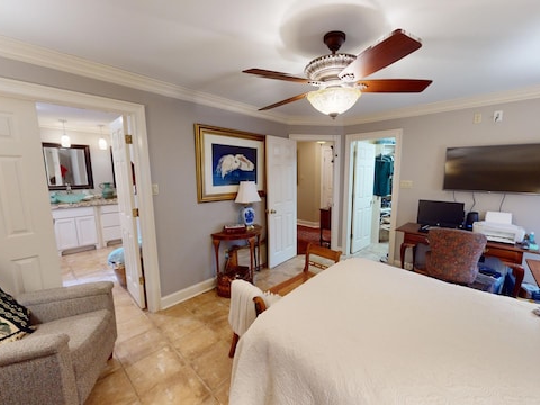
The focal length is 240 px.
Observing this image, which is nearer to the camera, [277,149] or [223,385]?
[223,385]

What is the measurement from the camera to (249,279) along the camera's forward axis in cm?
291

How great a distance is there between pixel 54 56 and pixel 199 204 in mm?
1608

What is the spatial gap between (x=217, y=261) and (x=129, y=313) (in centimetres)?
96

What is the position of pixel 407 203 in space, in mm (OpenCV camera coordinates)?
(1920, 7, 3116)

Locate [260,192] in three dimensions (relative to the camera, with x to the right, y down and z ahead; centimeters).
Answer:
(-10, -14, 339)

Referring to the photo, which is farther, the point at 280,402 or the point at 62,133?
the point at 62,133

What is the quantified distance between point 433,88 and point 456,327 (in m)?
2.27

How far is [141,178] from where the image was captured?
2.39 meters

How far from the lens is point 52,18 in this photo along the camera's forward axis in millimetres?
1482

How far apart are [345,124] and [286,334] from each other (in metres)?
3.30

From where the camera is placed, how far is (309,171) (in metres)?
5.94

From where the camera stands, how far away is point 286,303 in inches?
52.3

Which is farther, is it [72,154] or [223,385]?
[72,154]

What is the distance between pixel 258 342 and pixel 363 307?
0.58 m

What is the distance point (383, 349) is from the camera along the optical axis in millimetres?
946

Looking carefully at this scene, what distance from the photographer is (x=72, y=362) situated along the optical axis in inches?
54.3

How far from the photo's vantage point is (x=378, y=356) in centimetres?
91

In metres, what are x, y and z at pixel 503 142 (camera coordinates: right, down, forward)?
(2.55, -0.66, 2.35)

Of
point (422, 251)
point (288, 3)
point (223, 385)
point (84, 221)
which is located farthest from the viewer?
point (84, 221)

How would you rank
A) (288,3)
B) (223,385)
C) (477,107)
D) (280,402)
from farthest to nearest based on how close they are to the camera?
(477,107), (223,385), (288,3), (280,402)

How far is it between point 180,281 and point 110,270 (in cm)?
162

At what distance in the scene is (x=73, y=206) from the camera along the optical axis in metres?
4.34
